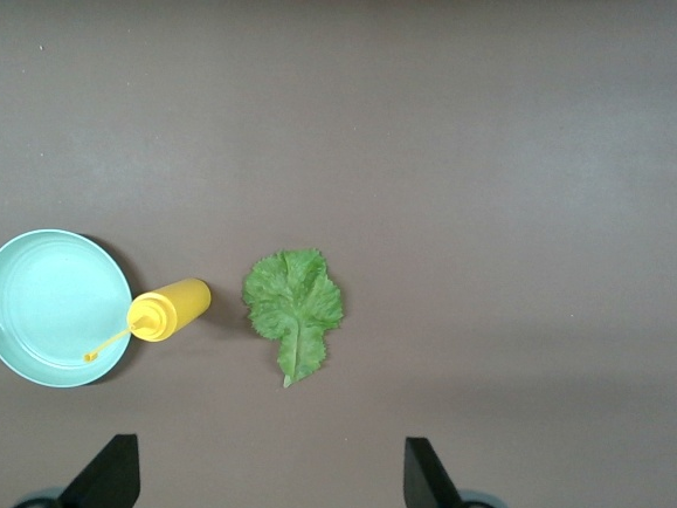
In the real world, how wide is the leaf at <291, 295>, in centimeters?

A gripper closing on the leaf at <291, 295> needs an opening of about 11.0 centimeters.

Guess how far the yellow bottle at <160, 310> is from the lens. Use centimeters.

Relative to the camera, the yellow bottle at <160, 310> sits at a depth of 41.9 centimeters.

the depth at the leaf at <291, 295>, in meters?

The distance from the camera to the leaf at <291, 295> is 0.546 meters.

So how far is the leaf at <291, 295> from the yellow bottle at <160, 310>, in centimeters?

The yellow bottle at <160, 310> lies at a distance from the leaf at <291, 295> of about 17.3 centimeters.

